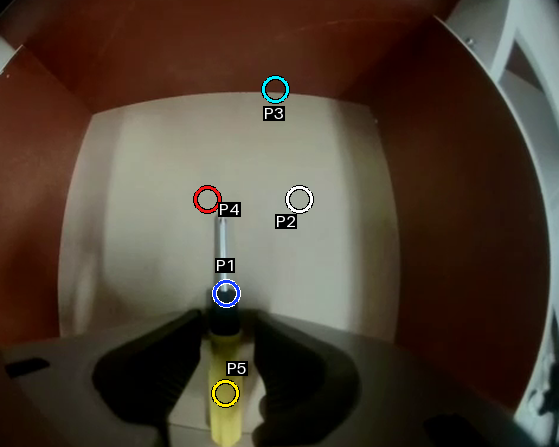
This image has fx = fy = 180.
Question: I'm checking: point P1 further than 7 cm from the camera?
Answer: Yes.

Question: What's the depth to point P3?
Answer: Approximately 13.6 cm.

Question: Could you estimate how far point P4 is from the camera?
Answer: Approximately 11.2 cm.

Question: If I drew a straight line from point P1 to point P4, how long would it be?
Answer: Approximately 6.4 cm.

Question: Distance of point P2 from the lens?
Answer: Approximately 12.5 cm.

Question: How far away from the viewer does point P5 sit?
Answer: Approximately 8.7 cm.

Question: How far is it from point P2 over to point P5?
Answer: Approximately 14.1 cm.

